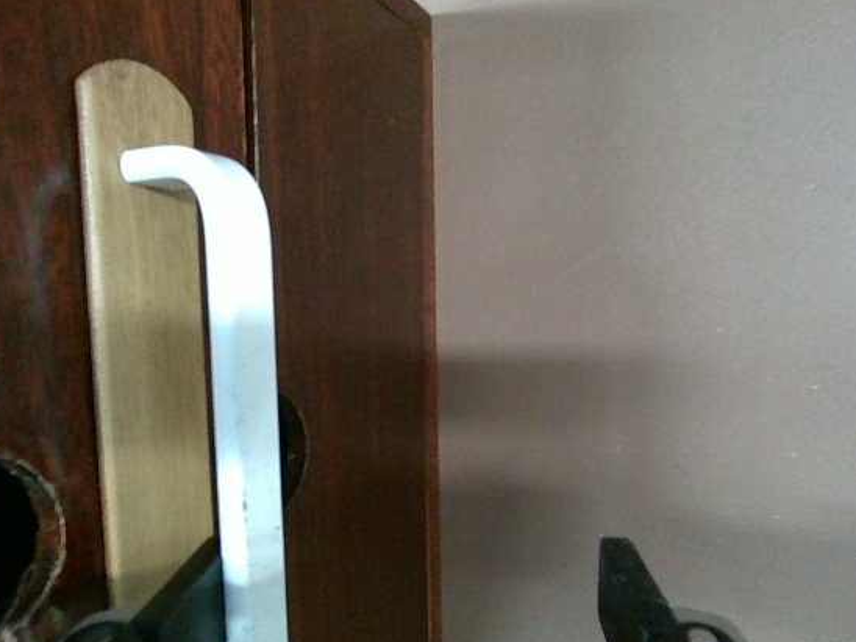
The gripper tips — how far from the white handle at (x=230, y=200)? [cm] Say it as you would aloud. -> Eleven centimetres.
